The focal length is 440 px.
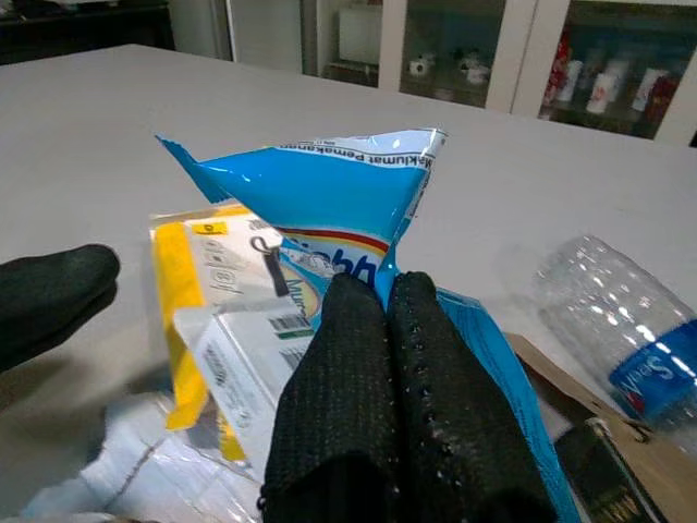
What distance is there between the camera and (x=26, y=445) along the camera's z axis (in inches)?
7.31

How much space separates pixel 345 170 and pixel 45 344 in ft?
0.43

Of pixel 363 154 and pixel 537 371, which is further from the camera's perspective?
pixel 537 371

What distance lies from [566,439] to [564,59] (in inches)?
42.27

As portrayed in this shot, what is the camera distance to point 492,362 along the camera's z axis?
0.12 m

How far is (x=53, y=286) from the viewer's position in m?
0.15

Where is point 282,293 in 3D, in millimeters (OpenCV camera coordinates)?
(-35, 21, 238)

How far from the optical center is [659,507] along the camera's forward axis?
0.439 ft

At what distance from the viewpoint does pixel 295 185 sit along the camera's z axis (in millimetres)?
97

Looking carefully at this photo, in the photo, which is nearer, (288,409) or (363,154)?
(288,409)

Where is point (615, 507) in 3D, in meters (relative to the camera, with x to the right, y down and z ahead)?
(0.088, 0.083, 0.142)

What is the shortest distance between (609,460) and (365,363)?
0.438 ft

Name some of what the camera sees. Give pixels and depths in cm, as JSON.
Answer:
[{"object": "blue wrapper", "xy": [328, 197], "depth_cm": 9.7}]

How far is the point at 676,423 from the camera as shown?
0.18 m

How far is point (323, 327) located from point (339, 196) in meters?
0.03

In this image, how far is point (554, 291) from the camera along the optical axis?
0.23 metres

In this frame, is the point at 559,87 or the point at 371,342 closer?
the point at 371,342

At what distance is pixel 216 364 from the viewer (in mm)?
155
